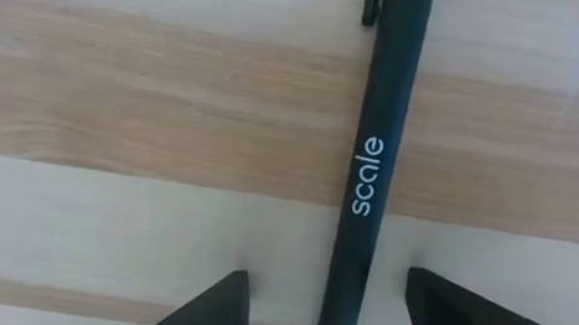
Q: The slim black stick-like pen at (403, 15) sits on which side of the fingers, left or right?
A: right
